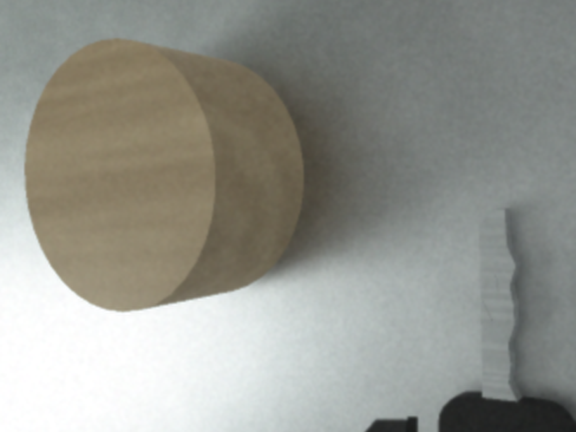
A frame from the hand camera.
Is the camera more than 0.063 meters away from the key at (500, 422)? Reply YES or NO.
YES.

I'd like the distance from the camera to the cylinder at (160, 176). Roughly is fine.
0.13 meters.

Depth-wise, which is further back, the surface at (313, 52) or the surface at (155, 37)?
The surface at (155, 37).

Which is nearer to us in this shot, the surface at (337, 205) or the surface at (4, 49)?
The surface at (337, 205).

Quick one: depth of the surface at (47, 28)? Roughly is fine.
0.19 meters.

